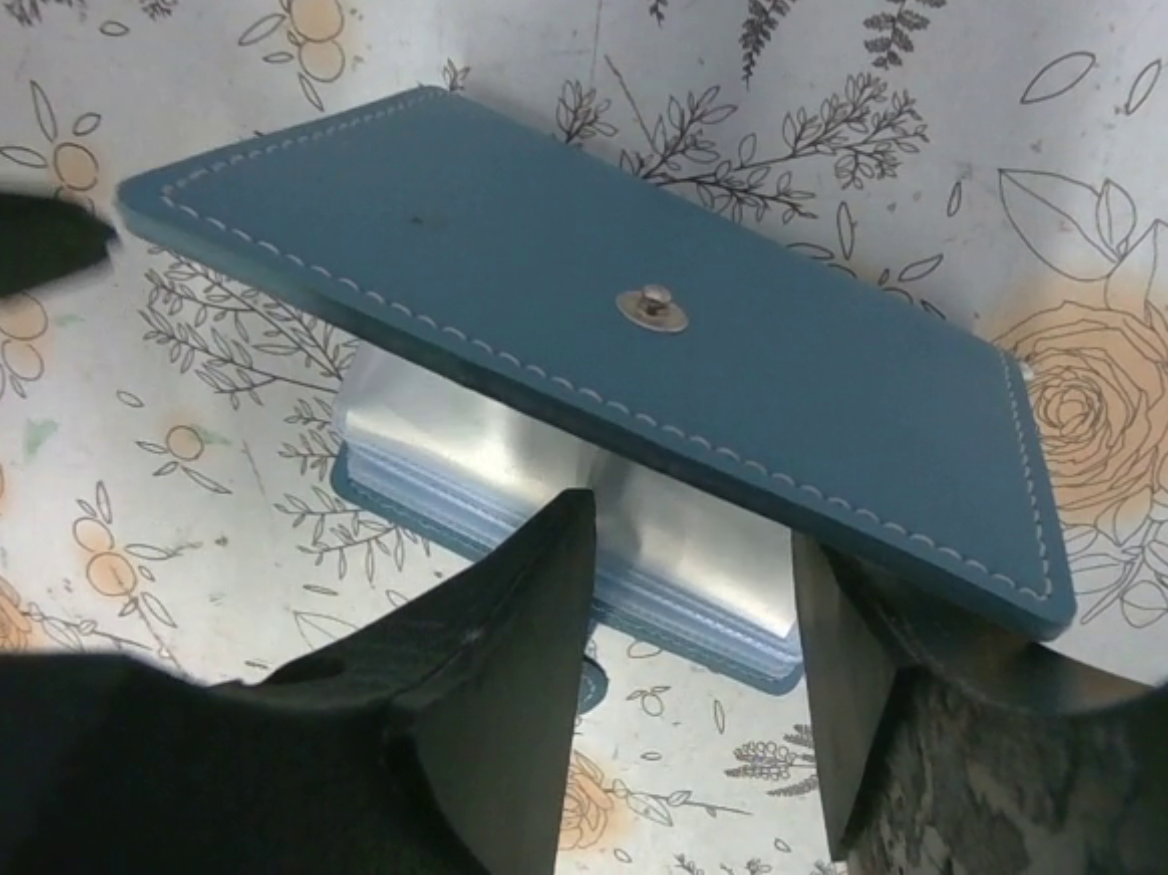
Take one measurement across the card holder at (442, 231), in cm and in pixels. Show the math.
True span ≈ 10.9 cm
Opposite edges: (246, 140), (1056, 521)
Apparent span = √((1056 - 246)² + (521 - 140)²) = 895 px
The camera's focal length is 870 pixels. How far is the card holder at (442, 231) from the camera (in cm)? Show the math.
Depth = focal length · true span / apparent span = 870 · 10.9 / 895 = 10.6 cm
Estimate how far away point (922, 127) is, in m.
0.14
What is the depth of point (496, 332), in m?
0.09
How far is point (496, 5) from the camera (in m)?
0.15
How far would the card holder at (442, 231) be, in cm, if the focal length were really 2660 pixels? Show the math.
Depth = focal length · true span / apparent span = 2660 · 10.9 / 895 = 32.4 cm
